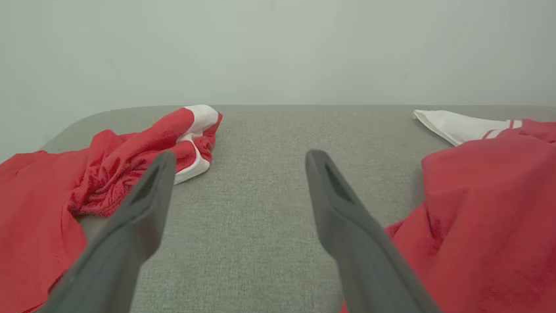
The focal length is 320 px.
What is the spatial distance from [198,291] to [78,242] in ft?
0.332

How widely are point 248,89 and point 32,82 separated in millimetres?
466

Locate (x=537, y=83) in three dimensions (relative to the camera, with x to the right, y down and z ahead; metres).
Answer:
(0.530, -0.149, 0.697)

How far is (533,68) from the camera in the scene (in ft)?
2.227

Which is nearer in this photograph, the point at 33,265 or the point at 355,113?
the point at 33,265

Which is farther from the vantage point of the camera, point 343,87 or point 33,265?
point 343,87

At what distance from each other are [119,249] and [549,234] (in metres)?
0.288

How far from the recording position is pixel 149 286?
21.6cm

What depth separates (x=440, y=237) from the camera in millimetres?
241

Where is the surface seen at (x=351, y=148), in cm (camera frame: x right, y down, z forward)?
(8.1, -0.9, 36.8)

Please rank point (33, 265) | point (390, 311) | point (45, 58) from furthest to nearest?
point (45, 58), point (33, 265), point (390, 311)

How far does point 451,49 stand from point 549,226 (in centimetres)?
50.1

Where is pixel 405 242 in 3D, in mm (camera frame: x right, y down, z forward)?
(91, 62, 241)

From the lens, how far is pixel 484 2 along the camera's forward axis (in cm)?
60.9

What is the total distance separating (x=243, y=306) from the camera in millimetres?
210

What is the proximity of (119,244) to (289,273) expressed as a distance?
0.586 ft

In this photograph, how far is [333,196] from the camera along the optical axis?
0.304 feet

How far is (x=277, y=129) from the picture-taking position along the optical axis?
15.97 inches

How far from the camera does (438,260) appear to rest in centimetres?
21.7

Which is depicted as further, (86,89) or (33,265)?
(86,89)

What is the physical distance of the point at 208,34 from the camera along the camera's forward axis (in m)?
0.597

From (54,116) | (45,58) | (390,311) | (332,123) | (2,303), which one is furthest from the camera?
(54,116)

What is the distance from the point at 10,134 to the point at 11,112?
6.1cm
